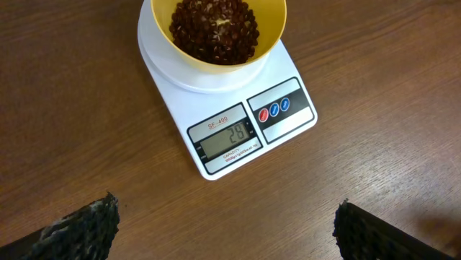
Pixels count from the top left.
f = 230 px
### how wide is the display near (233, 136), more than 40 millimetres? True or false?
False.

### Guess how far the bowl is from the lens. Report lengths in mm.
234 millimetres.

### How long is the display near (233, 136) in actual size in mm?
51 millimetres.

